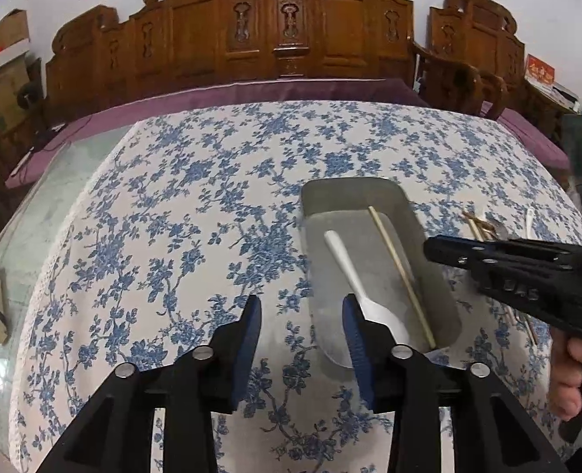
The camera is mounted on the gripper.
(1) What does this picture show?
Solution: It shows a black gripper over a floral-covered table, with a grey tray holding a white spoon and a wooden stick.
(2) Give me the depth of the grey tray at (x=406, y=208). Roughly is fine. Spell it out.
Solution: eleven inches
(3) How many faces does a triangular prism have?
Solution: A triangular prism has five faces.
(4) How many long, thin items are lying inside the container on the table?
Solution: Two
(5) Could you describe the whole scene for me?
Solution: A table covered with a white cloth with a blue floral pattern holds a grey tray containing a white spoon and a thin wooden stick. Black gripper fingers reach in from the bottom edge, and a hand and another black device are at the right, near some more utensils. Behind the table is a carved wooden bench with a dark reddish seat.
